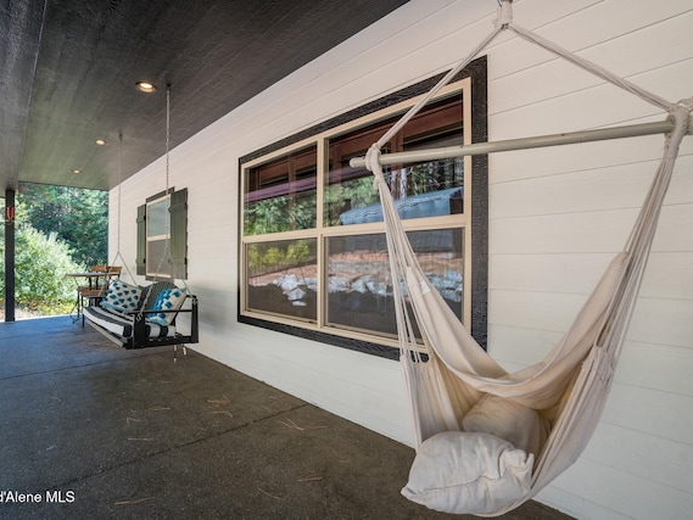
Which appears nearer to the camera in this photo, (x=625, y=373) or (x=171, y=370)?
(x=625, y=373)

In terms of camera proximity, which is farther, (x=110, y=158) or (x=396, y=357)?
(x=110, y=158)

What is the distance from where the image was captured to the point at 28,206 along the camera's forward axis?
1335cm

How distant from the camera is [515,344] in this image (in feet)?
5.95

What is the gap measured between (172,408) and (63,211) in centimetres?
1526

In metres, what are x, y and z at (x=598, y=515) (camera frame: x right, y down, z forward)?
(1.06, 1.07, 1.59)

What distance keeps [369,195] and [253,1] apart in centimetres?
133

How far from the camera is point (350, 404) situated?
2.59 metres

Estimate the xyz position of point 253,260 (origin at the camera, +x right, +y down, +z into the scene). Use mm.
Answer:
(-889, 0, 3582)

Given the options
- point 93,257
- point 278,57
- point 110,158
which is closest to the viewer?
point 278,57

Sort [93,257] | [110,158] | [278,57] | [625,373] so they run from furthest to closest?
[93,257] > [110,158] > [278,57] > [625,373]

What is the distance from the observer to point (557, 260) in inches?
66.8

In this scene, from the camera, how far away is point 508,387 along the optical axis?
1.25 meters

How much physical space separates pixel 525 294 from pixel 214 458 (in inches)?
73.2

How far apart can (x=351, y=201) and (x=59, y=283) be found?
34.1ft

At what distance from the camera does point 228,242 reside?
12.8 ft

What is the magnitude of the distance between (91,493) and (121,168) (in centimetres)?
548

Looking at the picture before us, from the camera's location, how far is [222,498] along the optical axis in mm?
1730

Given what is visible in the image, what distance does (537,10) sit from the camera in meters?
1.80

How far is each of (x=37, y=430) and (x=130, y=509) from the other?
1260 mm

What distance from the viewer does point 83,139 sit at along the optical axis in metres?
4.53

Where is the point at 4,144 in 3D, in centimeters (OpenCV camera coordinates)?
(-392, -132, 422)

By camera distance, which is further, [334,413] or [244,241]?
[244,241]
